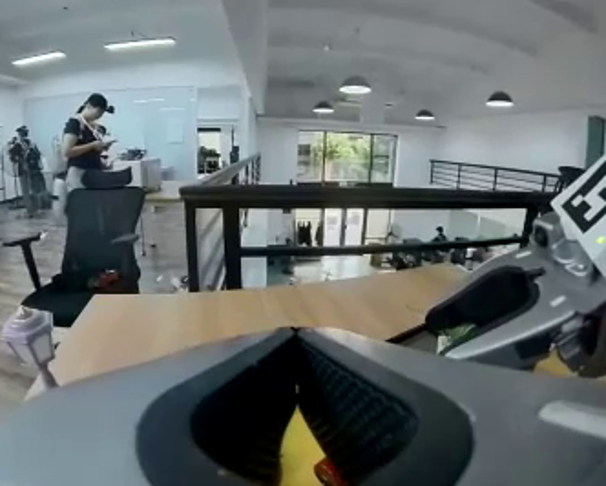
d(the spot at pixel column 247, row 322, the spot at pixel column 365, row 6) (cm): 512
more distant of the spot at pixel column 309, row 306 / the spot at pixel column 52, row 289: spot at pixel column 52, row 289
range delta the spot at pixel column 365, row 6 minus the spot at pixel column 94, row 260 (cm): 208
